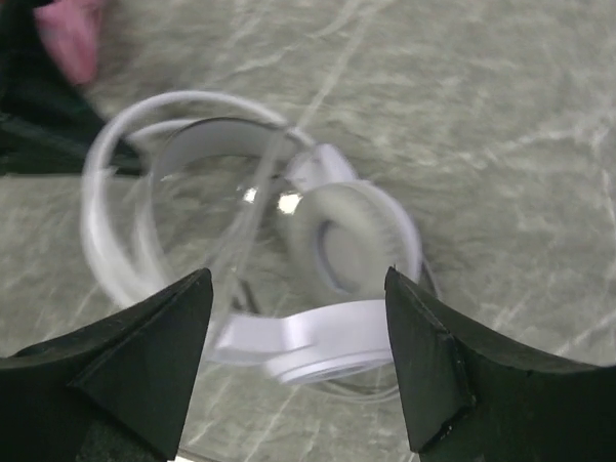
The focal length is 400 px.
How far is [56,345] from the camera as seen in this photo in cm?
8.0

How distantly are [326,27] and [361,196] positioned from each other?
0.21 meters

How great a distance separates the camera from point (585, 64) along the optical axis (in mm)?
323

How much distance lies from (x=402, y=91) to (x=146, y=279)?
0.26m

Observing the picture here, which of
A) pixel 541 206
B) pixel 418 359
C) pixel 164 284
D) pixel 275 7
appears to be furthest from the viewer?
pixel 275 7

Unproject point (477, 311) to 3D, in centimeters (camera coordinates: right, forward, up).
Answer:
(13.4, 31.8, -6.4)

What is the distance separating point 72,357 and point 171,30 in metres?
0.41

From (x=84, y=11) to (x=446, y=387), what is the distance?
42.8cm

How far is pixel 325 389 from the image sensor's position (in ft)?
1.09

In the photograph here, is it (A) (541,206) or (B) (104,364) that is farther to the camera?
(A) (541,206)

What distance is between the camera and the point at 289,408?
0.34 metres

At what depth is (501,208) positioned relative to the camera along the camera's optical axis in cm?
32.3

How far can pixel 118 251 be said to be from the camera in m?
0.20

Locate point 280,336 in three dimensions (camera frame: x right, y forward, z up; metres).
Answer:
(-0.014, 0.204, -0.053)

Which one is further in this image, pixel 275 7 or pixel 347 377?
pixel 275 7

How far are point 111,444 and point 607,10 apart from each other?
436 millimetres

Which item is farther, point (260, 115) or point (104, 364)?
point (260, 115)

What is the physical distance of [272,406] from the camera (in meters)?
0.34

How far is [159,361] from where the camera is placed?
98 millimetres

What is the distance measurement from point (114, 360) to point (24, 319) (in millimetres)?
406

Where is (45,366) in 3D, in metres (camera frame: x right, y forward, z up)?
(-0.040, 0.062, -0.021)

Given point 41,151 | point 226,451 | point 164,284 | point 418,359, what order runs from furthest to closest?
point 226,451 > point 41,151 > point 164,284 > point 418,359

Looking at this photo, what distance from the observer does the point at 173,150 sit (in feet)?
0.82
